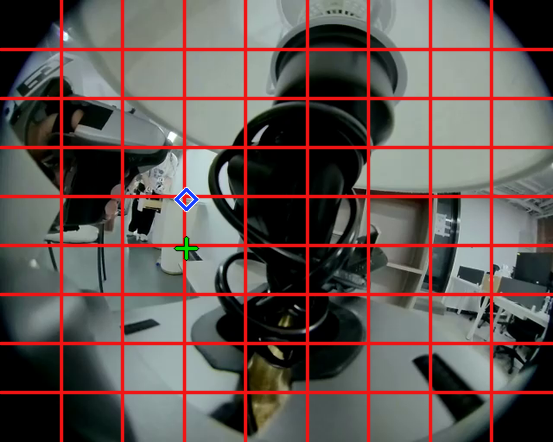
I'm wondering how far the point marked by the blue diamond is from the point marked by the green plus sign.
~471mm.
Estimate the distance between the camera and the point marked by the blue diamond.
~1006mm.
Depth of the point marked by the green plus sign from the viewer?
~1103mm.
